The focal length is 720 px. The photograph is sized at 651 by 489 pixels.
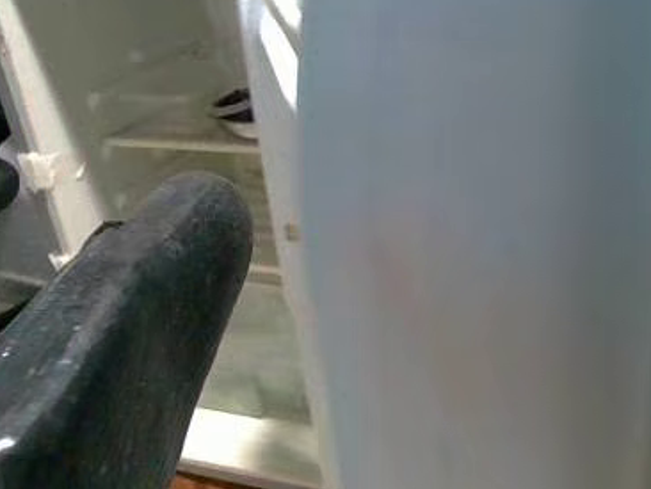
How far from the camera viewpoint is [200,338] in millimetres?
85

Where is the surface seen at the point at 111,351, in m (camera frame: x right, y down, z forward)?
(-0.019, 0.009, 0.067)

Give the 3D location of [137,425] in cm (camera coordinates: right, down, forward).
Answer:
(-1.7, 1.7, 7.1)

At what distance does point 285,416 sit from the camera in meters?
0.92

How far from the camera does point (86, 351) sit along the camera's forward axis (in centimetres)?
6.5

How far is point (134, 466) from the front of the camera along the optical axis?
2.79 inches

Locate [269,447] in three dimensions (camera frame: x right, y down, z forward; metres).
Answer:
(-0.065, 0.242, 0.892)

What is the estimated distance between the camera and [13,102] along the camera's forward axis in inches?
28.45

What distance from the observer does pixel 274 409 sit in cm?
92.6

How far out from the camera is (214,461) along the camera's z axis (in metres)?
0.90

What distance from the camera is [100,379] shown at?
2.58 inches

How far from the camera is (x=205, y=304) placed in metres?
0.09
